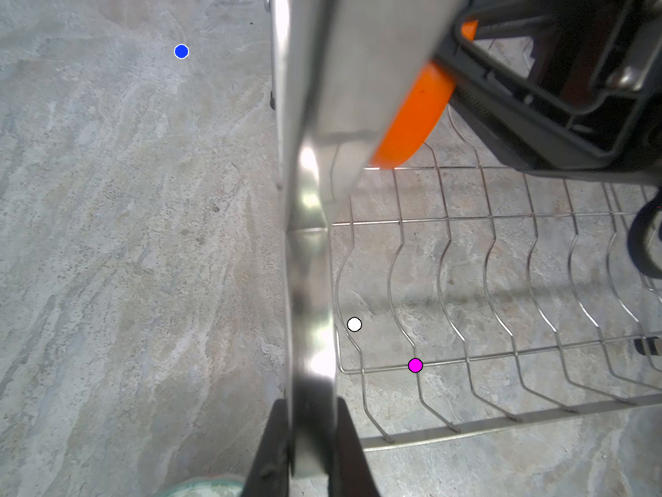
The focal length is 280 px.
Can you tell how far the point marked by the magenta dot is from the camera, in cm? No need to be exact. around 22 cm
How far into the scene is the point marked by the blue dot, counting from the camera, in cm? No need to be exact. around 24 cm
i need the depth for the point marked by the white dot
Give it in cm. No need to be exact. around 22 cm
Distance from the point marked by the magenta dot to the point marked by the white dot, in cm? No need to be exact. around 6 cm
